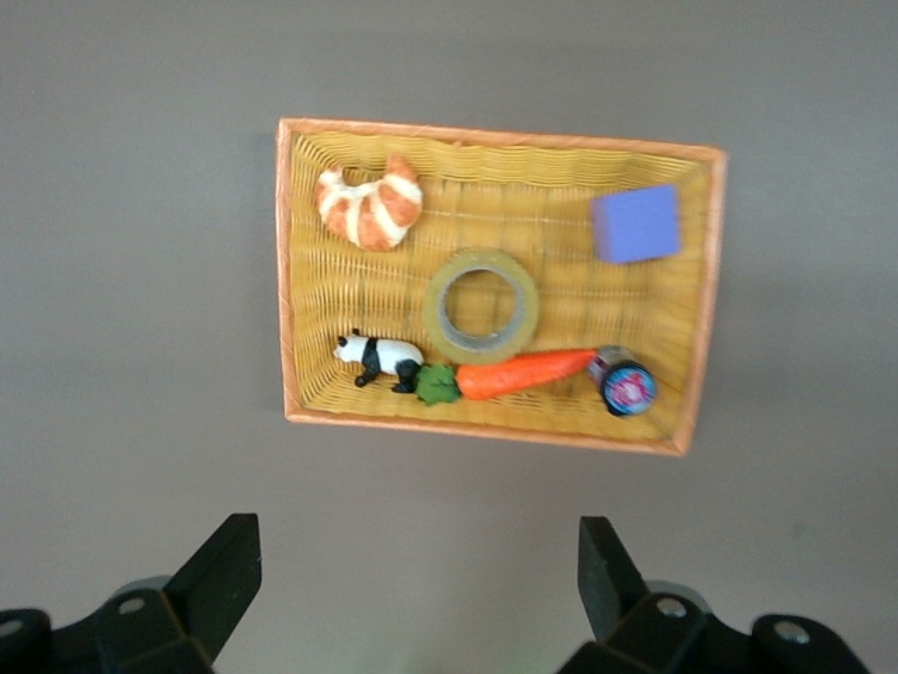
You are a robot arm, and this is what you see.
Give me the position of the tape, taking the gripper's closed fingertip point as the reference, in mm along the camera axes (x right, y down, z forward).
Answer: (23, -55, 369)
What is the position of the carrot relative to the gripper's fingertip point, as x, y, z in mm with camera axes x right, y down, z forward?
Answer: (39, -23, 381)
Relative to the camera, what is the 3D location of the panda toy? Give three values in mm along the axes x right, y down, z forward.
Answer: (-63, 14, 549)
